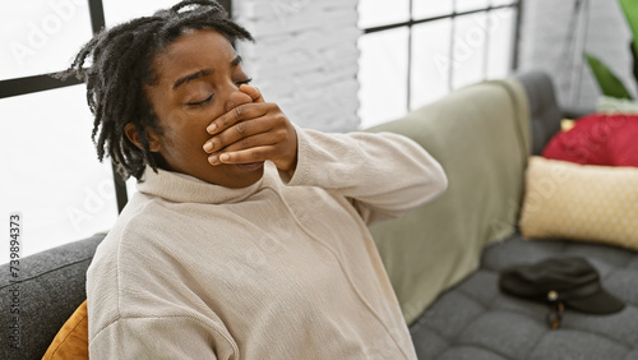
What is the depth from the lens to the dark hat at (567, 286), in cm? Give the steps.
Edge pixels: (501, 272), (625, 303)
True span parallel to the image plane ≈ 39.0 cm
Apparent span = √((625 - 501)² + (303 - 272)²) = 128 px
Focal length ≈ 600 px
Distance = focal length × true span / apparent span = 600 × 39.0 / 128 = 182.8 cm
